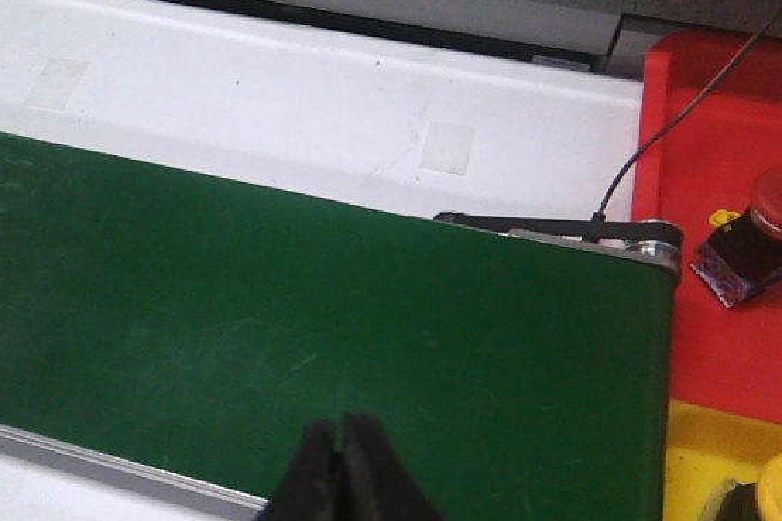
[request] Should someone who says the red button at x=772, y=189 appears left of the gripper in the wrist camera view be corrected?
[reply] yes
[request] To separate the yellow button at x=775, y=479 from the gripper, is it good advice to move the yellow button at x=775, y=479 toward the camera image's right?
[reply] yes
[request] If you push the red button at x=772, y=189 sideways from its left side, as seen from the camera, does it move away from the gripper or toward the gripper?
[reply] away from the gripper
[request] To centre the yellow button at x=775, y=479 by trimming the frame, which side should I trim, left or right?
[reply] left
